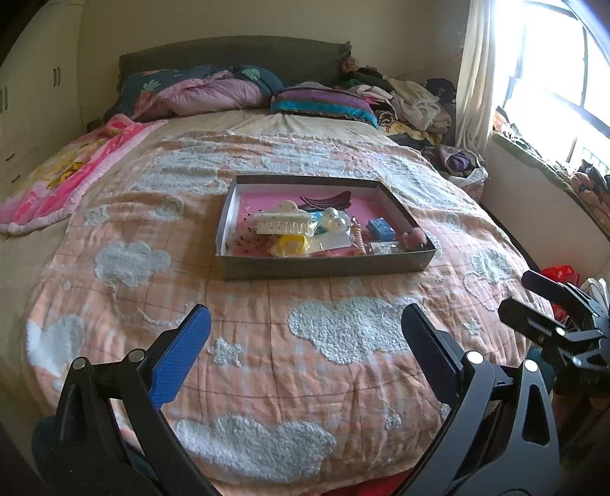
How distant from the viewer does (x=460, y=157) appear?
1334mm

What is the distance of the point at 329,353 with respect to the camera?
226mm

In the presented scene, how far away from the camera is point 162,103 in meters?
0.942

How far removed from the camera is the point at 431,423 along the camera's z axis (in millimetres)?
181

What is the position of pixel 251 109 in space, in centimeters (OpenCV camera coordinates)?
(-31.5, -78.7, 120.2)

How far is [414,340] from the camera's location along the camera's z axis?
0.307ft

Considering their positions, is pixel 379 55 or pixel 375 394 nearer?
pixel 375 394

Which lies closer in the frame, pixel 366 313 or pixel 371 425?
pixel 371 425

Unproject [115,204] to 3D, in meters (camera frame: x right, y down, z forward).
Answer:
(-0.382, -0.079, 0.357)

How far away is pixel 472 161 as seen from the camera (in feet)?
4.321

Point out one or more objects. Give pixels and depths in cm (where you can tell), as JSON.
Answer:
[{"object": "shallow grey box", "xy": [324, 269], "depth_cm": 28.7}, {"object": "dark red hair clip", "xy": [326, 200], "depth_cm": 43.3}, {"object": "blue block", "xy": [380, 229], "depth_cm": 35.2}, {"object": "pink pom-pom", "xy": [413, 238], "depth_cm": 32.6}, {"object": "pink blanket", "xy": [64, 176]}, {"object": "folded quilt", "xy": [214, 94], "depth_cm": 105.8}]

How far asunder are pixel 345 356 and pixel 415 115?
1859 mm

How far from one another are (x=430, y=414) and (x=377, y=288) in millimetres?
183

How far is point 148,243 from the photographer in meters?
0.304

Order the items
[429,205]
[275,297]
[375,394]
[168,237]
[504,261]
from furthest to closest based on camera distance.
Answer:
[429,205] > [504,261] > [168,237] > [275,297] > [375,394]

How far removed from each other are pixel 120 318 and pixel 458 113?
2.232 meters

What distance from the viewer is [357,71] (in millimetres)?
1618

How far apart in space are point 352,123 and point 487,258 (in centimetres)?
102.9
